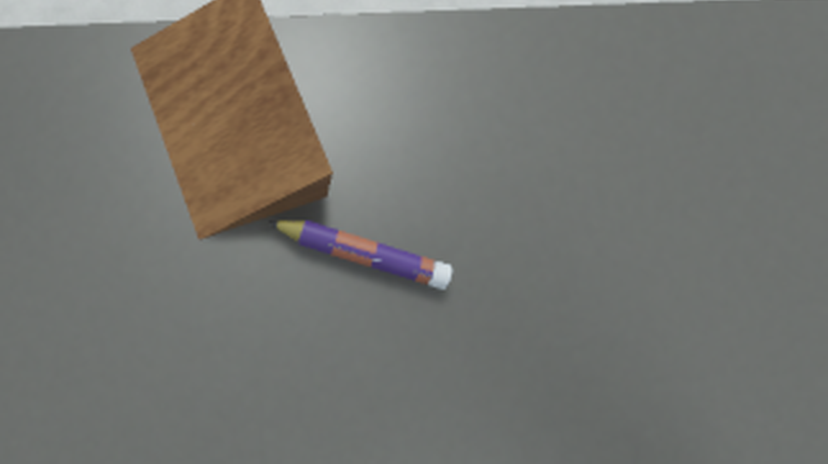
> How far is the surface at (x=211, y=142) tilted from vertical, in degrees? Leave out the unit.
64
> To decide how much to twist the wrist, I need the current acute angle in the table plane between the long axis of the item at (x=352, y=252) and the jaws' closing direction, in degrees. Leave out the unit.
17
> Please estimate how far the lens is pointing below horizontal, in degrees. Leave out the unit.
69
